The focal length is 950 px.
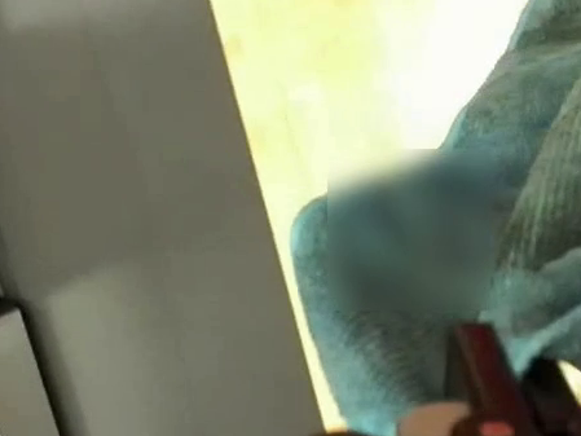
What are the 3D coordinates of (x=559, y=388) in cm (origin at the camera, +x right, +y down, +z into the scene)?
(4.1, 2.6, 14.0)

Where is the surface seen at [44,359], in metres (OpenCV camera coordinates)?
(-0.715, 0.414, 2.777)

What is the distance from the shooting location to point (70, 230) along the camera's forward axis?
8.266 feet

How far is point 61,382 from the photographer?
2.75m

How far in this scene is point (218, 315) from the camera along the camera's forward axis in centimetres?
224.6

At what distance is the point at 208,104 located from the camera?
207.6cm

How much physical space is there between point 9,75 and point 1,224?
1.479 ft

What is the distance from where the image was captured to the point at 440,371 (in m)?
0.18

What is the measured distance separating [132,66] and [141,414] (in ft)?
3.10

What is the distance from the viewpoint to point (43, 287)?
2673mm

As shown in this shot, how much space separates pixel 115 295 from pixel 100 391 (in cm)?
33.9

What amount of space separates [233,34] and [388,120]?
0.13 m

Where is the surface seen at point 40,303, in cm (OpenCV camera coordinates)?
(-70.4, 24.4, 270.4)

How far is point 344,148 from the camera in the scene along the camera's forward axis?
58.9 centimetres

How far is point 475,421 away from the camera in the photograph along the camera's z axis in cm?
12.7

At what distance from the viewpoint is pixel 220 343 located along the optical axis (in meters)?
2.27
